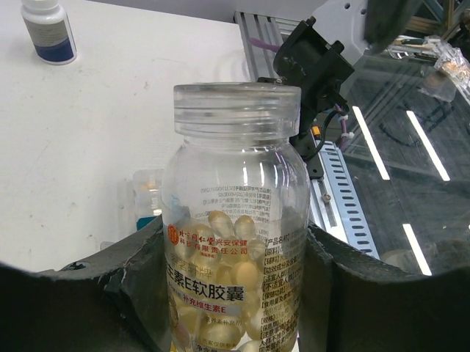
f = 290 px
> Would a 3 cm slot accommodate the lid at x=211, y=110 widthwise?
Yep
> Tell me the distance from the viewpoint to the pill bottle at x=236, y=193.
Approximately 8.2 cm.
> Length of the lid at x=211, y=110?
close to 3.7 cm
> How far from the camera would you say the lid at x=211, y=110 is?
The lid at x=211, y=110 sits about 7.8 cm away.
